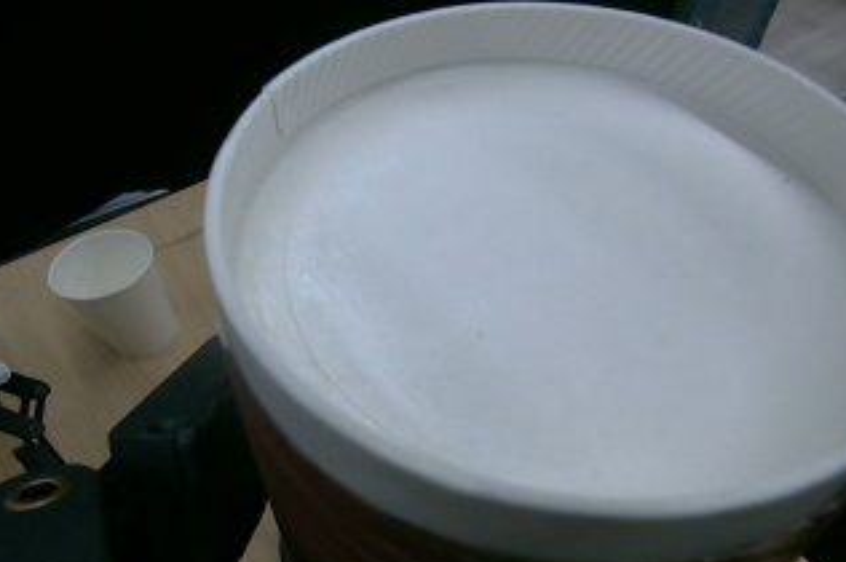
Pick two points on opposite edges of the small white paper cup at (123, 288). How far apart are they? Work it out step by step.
Real size ≈ 7.3 cm
Endpoints: (89, 323), (155, 257)
Size in pixels = √((155 − 89)² + (323 − 257)²) = 93 px
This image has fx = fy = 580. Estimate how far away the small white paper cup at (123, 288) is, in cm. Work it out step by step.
Depth = focal length × real size ÷ size in pixels = 580 × 7.3 ÷ 93 = 45.5 cm
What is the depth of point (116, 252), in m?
0.472
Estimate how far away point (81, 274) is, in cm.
46.3
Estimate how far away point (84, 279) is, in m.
0.466
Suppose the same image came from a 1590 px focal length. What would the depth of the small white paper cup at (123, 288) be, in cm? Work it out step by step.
Depth = focal length × real size ÷ size in pixels = 1590 × 7.3 ÷ 93 = 124.8 cm
